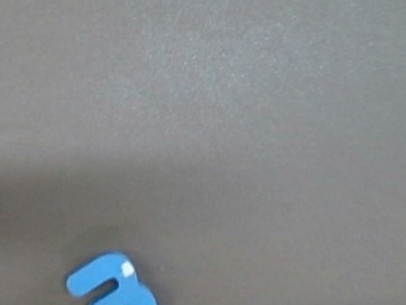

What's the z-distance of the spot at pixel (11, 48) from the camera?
21.4cm from the camera.
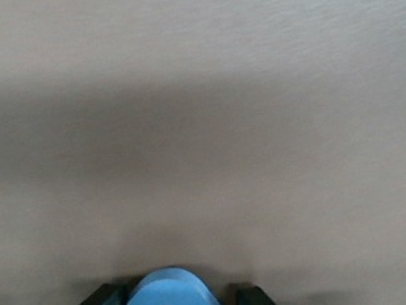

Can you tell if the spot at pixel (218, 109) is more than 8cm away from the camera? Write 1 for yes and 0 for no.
1
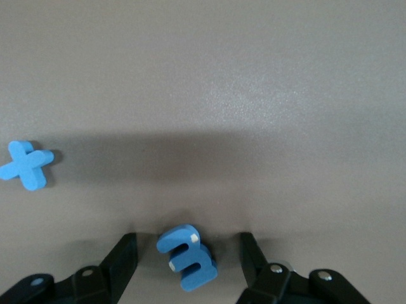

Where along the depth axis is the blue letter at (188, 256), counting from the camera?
It's about 14.3cm away.
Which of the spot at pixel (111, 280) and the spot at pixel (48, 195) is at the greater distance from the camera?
The spot at pixel (48, 195).
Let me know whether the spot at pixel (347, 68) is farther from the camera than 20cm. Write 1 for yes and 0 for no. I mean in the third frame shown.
0
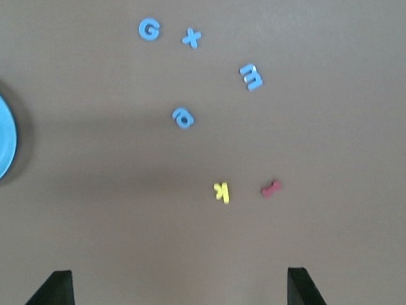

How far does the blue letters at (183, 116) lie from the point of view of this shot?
Close to 58.1cm.
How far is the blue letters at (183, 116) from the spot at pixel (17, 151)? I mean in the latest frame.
Best guess: 28.6cm.
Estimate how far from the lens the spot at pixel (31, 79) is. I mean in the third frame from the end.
The camera is 14.3cm from the spot at pixel (31, 79).
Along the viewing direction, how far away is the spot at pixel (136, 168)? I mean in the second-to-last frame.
14.4cm, roughly.
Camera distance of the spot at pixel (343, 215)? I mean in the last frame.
The depth is 61.9cm.
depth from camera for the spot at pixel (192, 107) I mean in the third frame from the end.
That's 14.3cm.
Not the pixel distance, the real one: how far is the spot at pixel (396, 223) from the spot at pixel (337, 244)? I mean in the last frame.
Best guess: 10.6cm.
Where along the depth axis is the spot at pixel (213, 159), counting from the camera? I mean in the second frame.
I'd estimate 14.6cm.
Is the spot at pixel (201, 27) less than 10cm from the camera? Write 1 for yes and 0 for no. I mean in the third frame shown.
0
